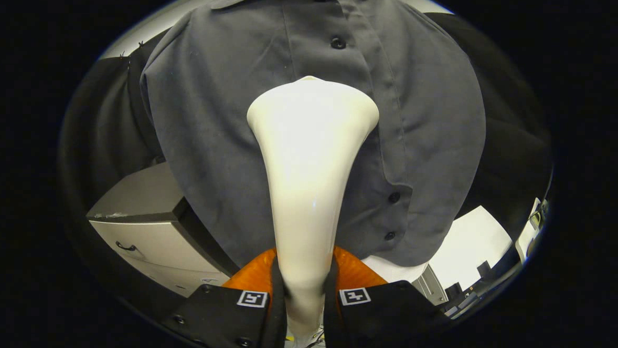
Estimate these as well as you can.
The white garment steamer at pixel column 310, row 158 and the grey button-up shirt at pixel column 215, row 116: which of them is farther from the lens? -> I'd go with the grey button-up shirt.
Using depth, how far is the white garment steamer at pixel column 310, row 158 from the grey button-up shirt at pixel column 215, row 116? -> 12.2 centimeters or so.
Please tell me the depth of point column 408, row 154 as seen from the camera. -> Roughly 16.7 centimeters.
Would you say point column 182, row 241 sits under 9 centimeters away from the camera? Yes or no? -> No.
